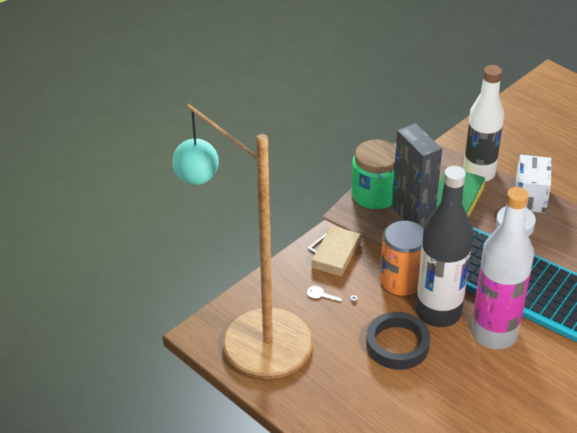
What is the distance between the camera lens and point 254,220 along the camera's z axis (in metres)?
3.21

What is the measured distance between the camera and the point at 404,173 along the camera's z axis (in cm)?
203.8

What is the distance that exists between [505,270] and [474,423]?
23.7 centimetres

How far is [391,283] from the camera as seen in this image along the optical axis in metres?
1.96

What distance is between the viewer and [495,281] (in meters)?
1.79

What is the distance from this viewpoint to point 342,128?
3492mm

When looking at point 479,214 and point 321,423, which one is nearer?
point 321,423

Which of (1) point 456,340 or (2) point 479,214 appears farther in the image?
(2) point 479,214

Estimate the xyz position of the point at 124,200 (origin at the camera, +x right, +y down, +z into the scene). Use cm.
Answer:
(-45.3, -4.5, 327.1)

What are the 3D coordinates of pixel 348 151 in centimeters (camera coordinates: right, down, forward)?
(17.3, -18.6, 341.3)

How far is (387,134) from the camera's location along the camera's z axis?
346.8 cm

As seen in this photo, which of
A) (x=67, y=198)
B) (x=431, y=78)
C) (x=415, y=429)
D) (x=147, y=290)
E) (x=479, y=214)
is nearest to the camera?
(x=415, y=429)

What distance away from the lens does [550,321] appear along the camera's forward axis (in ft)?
6.27

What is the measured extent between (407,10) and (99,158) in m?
1.20

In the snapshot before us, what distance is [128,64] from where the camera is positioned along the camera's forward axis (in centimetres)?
372.9

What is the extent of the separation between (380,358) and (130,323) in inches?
47.60

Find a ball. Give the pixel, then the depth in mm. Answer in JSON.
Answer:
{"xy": [195, 162], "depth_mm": 1684}

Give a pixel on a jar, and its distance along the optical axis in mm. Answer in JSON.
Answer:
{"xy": [373, 174], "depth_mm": 2069}

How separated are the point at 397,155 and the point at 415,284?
0.23m
